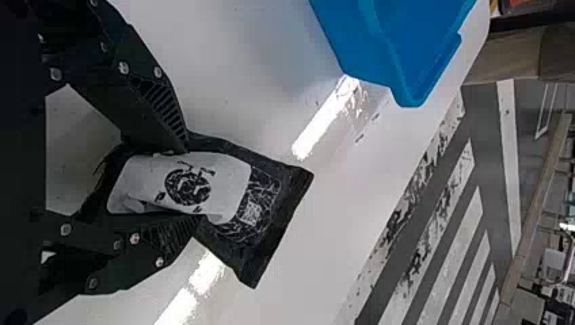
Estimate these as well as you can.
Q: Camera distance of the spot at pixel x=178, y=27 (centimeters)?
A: 23.1 centimeters
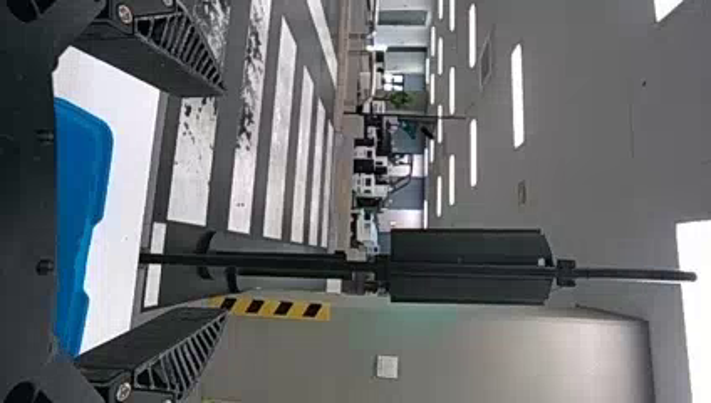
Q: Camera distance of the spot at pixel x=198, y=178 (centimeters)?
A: 218.3 centimeters
